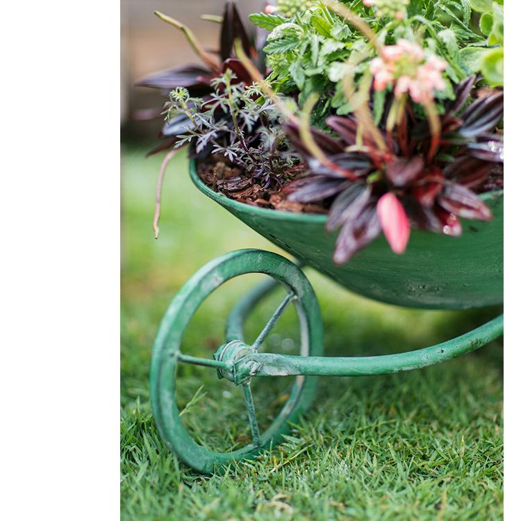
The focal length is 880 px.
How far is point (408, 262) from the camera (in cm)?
74.1
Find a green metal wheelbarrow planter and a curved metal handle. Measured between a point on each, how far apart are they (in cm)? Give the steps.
Green metal wheelbarrow planter: pixel (361, 274), depth ~ 78.5 cm
Curved metal handle: pixel (365, 362), depth ~ 75.6 cm
Offset in the image plane ~ 7.5 cm
Depth offset = 78.5 - 75.6 = 2.9 cm
Straight-line distance = sqrt(offset in the image plane**2 + depth offset**2) = sqrt(7.5**2 + 2.9**2) = 8.0 cm
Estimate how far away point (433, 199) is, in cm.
65.9
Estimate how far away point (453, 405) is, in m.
0.90
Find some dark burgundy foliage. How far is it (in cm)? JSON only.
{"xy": [406, 170], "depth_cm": 65.3}
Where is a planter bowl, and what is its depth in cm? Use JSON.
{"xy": [384, 268], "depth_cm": 75.7}
